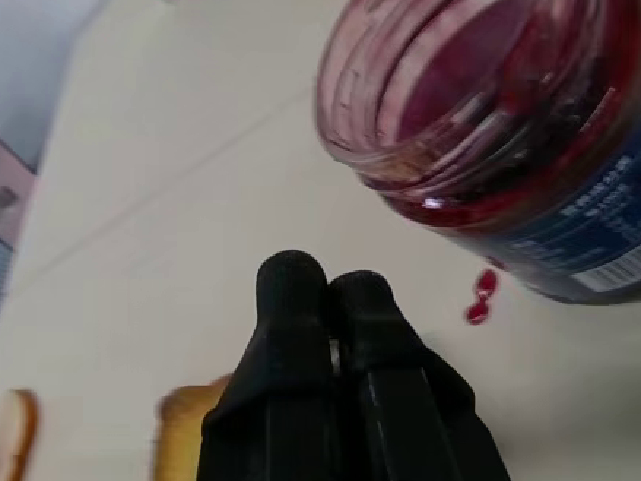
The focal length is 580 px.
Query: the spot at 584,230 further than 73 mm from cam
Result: Yes.
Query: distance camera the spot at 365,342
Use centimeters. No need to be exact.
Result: 7 cm.
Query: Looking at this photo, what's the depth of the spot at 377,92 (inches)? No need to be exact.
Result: 4 in.
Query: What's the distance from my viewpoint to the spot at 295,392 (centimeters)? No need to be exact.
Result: 6 cm.
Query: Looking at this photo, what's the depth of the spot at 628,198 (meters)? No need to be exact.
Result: 0.11 m.
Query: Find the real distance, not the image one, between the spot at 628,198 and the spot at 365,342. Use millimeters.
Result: 62 mm.
